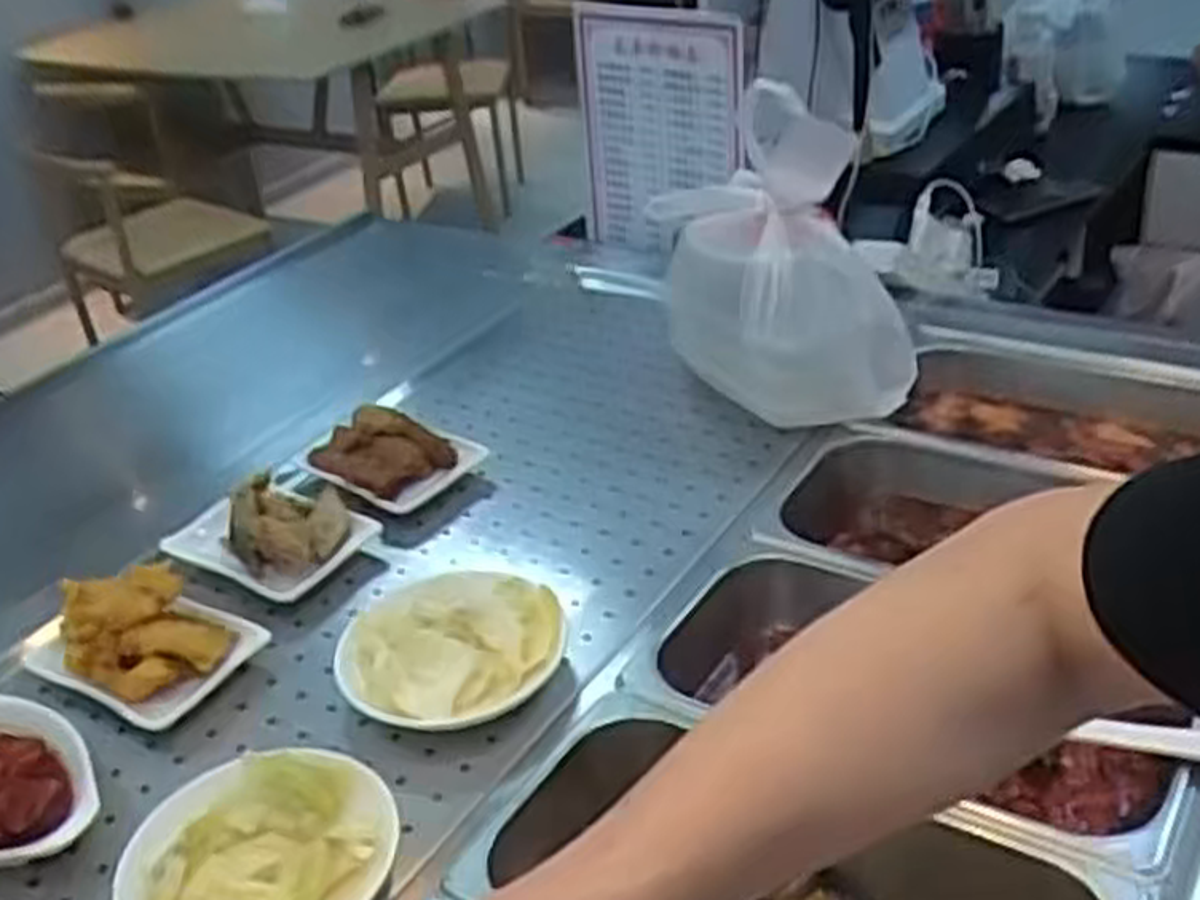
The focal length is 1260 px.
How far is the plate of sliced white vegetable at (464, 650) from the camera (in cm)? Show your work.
Edges: (338, 688), (565, 613)
True size ≈ 15.1 cm
Size in the image = √((565 - 338)² + (688 - 613)²) = 239 px
Depth = focal length · true size / size in the image = 1260 · 15.1 / 239 = 79.6 cm
